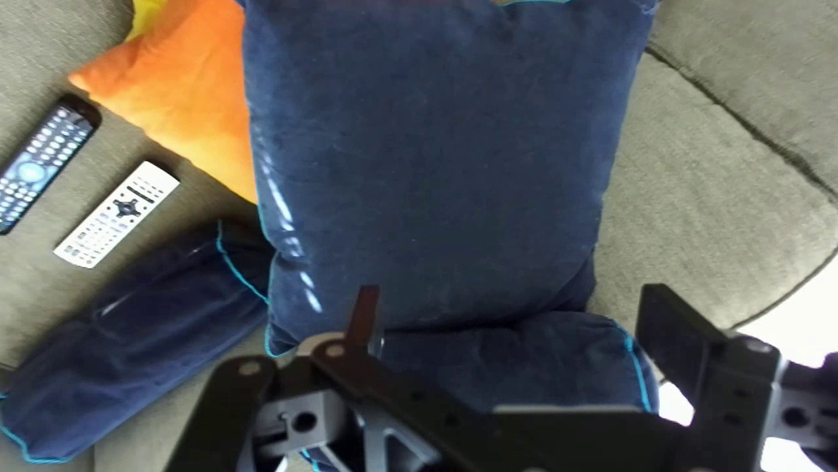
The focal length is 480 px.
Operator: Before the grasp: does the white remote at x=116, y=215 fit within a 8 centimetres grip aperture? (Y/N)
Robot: Y.
